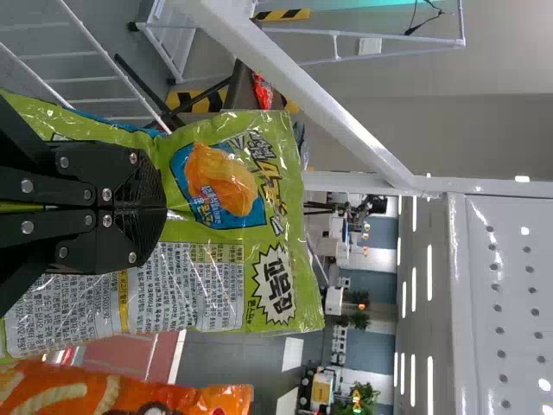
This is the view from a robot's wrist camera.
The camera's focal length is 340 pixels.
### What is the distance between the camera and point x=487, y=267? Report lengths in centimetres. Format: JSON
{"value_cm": 26.9}

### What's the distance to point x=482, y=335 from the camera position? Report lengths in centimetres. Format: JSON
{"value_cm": 25.1}

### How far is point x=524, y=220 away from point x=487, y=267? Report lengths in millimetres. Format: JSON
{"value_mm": 52}

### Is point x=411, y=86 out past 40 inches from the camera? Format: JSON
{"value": true}

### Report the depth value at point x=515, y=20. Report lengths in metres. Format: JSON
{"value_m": 1.679}

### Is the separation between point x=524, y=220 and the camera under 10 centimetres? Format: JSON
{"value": false}

